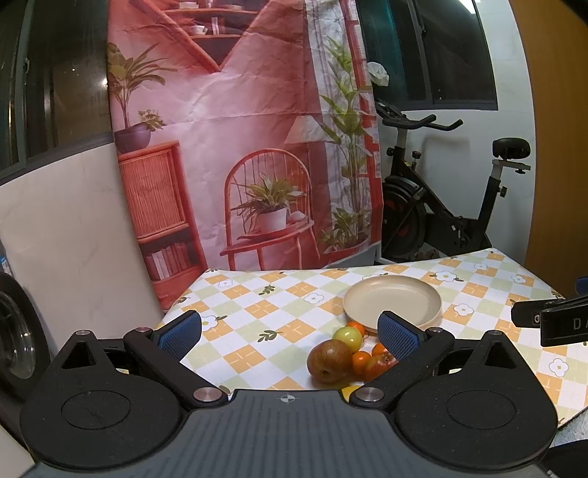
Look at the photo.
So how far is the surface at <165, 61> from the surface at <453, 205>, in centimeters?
165.9 cm
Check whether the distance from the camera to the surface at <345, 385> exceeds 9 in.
yes
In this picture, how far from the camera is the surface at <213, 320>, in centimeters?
55.2 cm
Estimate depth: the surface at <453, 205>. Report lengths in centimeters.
145.6 cm
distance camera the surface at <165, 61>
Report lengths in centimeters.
70.5 cm
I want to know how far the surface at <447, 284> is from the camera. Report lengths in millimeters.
546 mm
